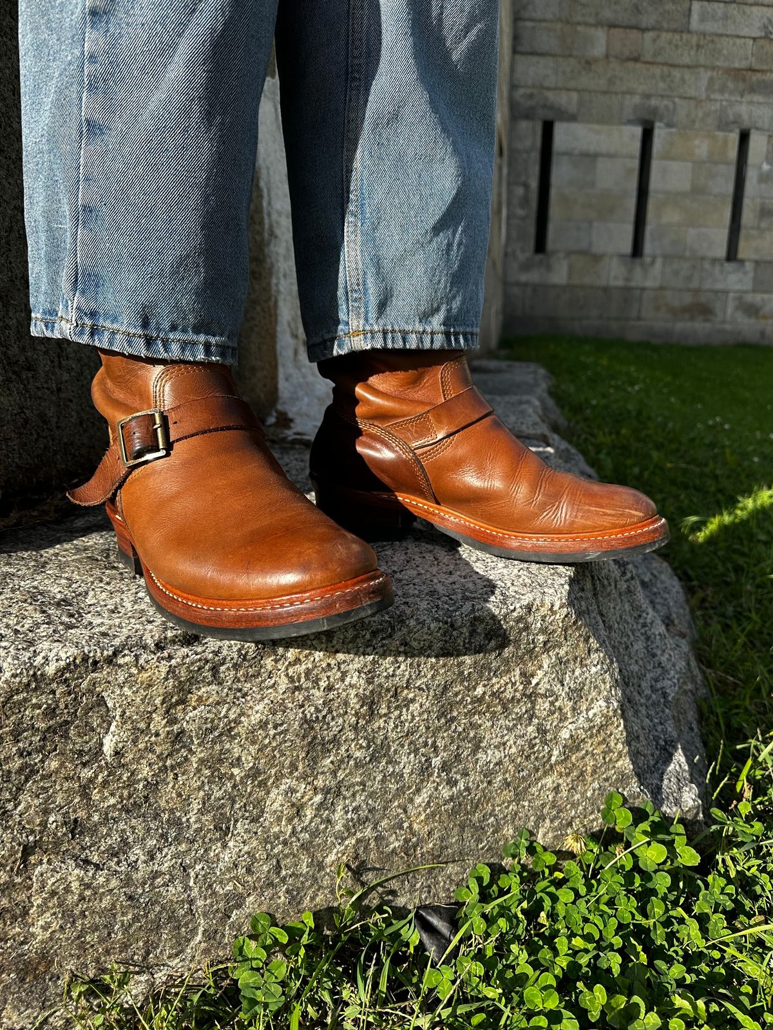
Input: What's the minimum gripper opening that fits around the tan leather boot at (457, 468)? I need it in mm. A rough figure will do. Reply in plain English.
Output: The tan leather boot at (457, 468) is approximately 109 mm in width.
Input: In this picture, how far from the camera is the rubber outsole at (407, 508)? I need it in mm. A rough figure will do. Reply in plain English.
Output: The rubber outsole at (407, 508) appears at a camera distance of 897 mm.
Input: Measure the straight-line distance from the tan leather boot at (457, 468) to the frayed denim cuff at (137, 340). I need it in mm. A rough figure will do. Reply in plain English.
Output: The distance separating the tan leather boot at (457, 468) and the frayed denim cuff at (137, 340) is roughly 275 mm.
